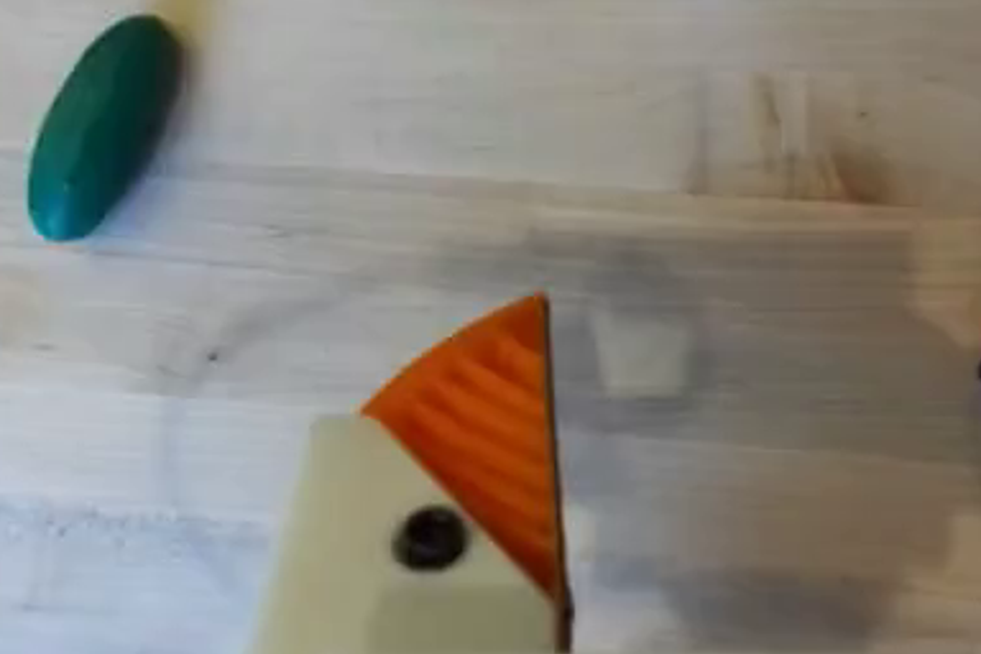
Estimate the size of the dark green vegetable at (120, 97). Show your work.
Physical span ≈ 9.4 cm
Opposite edges: (44, 234), (162, 22)
Span in pixels = √((162 - 44)² + (234 - 22)²) = 243 px
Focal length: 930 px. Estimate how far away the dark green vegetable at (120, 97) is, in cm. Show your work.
Depth = focal length × physical span / span in pixels = 930 × 9.4 / 243 = 36.0 cm
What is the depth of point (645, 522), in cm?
34.3
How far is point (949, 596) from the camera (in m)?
0.331
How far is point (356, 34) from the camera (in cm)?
37.9
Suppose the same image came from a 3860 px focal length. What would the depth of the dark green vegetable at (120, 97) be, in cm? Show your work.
Depth = focal length × physical span / span in pixels = 3860 × 9.4 / 243 = 149.3 cm
